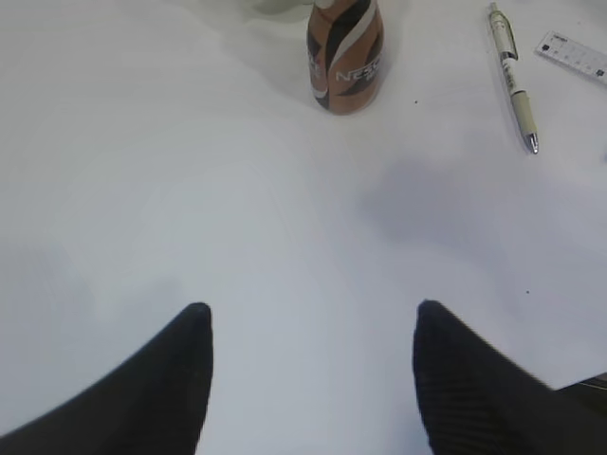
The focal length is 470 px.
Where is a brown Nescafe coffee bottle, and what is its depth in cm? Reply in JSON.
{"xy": [344, 27], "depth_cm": 30.0}
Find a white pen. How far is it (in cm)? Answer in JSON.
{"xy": [500, 24], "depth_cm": 41.5}
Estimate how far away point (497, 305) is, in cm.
35.6
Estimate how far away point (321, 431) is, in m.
0.340
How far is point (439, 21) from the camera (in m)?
0.427
